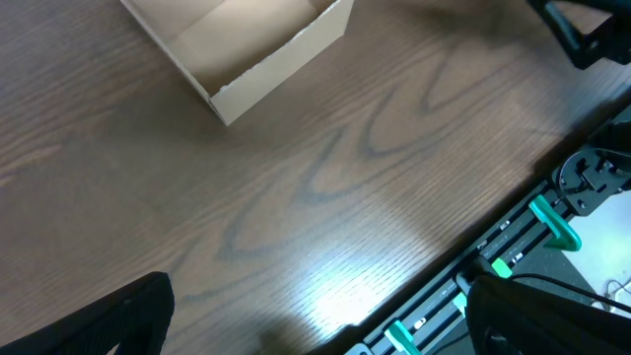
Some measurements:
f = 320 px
To face the box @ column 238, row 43 head-on, the arm should shift in its camera frame up.
The box appears at a camera distance of 15.8 inches.
With respect to the fingers, the box is located on the left.
